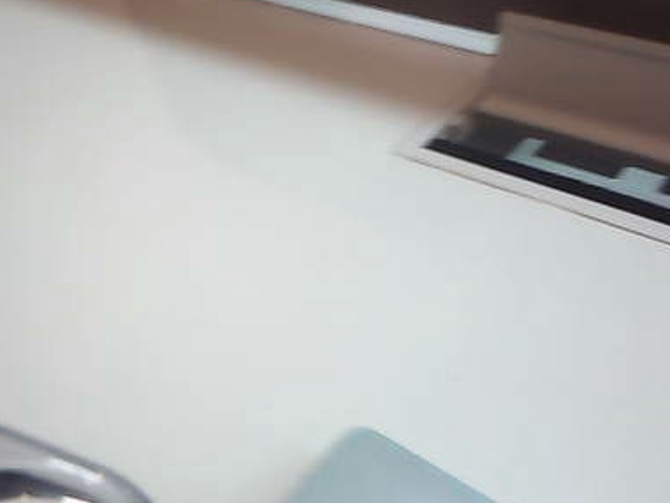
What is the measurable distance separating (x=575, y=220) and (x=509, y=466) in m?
0.171

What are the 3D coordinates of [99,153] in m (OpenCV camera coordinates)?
(-0.149, -0.062, 0.496)

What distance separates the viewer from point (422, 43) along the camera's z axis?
620 mm

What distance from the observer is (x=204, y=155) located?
0.494m

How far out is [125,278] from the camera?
40.1 cm

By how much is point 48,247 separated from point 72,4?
1.165 feet

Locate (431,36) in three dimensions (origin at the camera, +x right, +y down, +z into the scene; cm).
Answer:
(7.3, -16.3, 61.4)

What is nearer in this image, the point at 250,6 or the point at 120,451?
the point at 120,451

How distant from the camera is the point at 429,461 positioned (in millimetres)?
317

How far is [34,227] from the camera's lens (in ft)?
1.426

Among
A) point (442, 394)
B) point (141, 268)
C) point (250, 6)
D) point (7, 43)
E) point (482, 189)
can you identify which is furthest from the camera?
point (250, 6)

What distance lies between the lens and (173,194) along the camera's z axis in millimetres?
460

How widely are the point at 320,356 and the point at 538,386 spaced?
9.3cm

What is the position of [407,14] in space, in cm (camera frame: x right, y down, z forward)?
(5.3, -17.5, 59.6)

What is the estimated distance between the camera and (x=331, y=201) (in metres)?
0.456

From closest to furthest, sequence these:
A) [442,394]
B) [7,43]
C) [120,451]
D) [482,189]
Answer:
[120,451] → [442,394] → [482,189] → [7,43]

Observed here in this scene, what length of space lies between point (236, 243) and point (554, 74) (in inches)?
9.57

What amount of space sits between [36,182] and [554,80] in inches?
13.10

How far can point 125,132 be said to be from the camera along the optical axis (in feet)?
1.691

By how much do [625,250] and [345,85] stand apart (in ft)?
0.764

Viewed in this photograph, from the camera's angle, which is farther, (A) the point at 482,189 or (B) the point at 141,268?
(A) the point at 482,189

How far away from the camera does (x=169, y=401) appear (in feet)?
1.109

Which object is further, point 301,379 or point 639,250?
point 639,250
